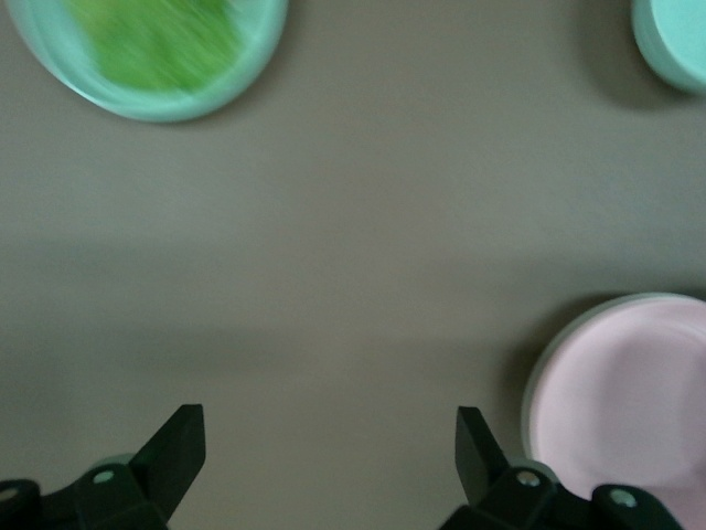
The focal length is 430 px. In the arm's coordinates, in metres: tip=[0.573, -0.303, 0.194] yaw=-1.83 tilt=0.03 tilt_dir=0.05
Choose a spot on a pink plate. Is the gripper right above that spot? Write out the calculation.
Pink plate: pixel (613, 413)
Spot straight below the gripper: (346, 331)
Gap right in the picture: about 0.212 m
Gap up in the picture: about -0.067 m
Picture right, in the arm's axes = (cos(yaw), sin(yaw)) = (cos(-1.83), sin(-1.83)) = (-0.256, -0.967)
Picture up, in the arm's axes = (-sin(yaw), cos(yaw)) = (0.967, -0.256)
Move = gap right * picture right + gap up * picture up = 0.212 * (-0.256, -0.967) + (-0.067) * (0.967, -0.256) = (-0.119, -0.188) m
Target = tip + move = (0.573, -0.303) + (-0.119, -0.188) = (0.454, -0.491) m
Length of the move = sqrt((-0.119)^2 + (-0.188)^2) = 0.222 m
Lined up (within 0.02 m)? 0.222 >= 0.02, so no
